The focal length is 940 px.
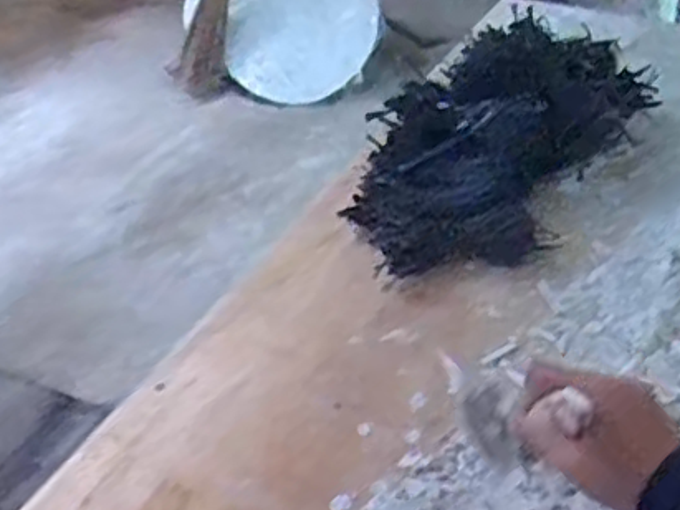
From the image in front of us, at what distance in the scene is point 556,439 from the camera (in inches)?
20.65

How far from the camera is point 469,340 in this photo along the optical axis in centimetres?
82.9

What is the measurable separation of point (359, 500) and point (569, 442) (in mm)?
227

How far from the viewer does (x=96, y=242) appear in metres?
2.369

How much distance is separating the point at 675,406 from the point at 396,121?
1.439ft

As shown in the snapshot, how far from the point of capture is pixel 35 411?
1.231 meters

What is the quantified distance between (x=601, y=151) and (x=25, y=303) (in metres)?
1.610

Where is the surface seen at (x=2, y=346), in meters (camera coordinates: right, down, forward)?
(-0.710, 0.194, 2.079)

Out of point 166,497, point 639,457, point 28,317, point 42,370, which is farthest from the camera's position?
point 28,317

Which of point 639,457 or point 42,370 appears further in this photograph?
point 42,370

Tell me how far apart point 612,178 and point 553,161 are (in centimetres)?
7.0

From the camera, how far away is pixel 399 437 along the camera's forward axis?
74.9 centimetres

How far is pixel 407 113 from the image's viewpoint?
3.254 feet

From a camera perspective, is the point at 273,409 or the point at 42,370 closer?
the point at 273,409

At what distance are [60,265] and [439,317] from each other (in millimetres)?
1684

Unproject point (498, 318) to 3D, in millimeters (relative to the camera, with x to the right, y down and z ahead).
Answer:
(143, 57, 839)

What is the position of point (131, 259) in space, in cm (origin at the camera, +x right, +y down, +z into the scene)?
(-49.1, 1.0, 229.7)

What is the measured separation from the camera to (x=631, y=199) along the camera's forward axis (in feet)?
3.279

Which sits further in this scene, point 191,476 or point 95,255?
point 95,255

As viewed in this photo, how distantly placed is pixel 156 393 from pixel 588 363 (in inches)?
14.56

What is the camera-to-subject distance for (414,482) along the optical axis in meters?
0.700

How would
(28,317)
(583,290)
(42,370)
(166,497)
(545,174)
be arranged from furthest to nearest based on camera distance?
(28,317)
(42,370)
(545,174)
(583,290)
(166,497)

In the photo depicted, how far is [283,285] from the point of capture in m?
0.902
